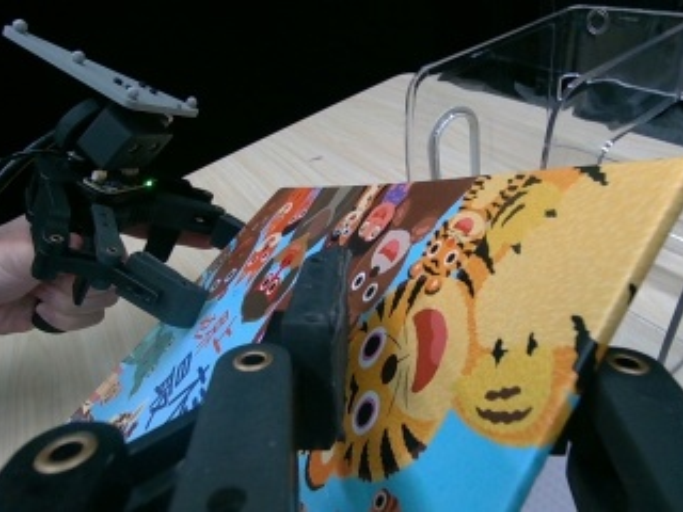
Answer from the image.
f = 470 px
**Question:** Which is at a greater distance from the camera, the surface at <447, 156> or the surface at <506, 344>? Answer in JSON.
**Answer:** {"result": "surface at <447, 156>"}

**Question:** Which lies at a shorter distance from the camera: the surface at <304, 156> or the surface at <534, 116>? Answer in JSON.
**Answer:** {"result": "surface at <534, 116>"}

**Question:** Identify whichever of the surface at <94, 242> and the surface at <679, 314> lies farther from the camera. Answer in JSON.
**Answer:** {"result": "surface at <94, 242>"}

